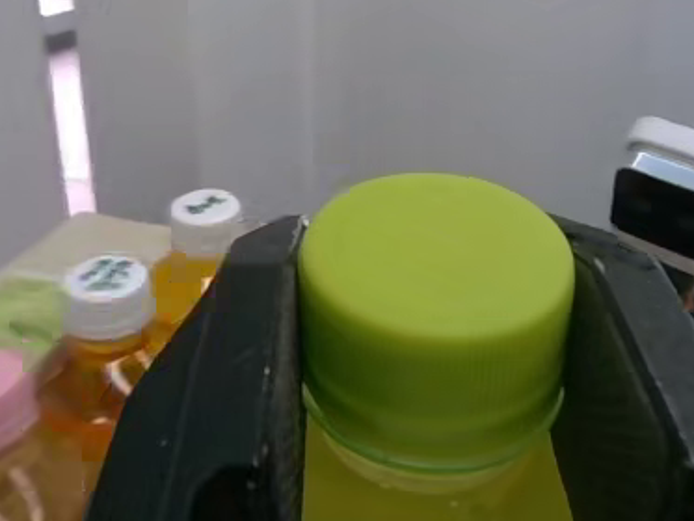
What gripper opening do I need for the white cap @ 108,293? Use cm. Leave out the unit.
2.6
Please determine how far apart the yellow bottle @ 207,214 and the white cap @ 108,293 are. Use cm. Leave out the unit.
5.8
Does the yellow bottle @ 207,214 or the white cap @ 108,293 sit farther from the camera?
yellow bottle
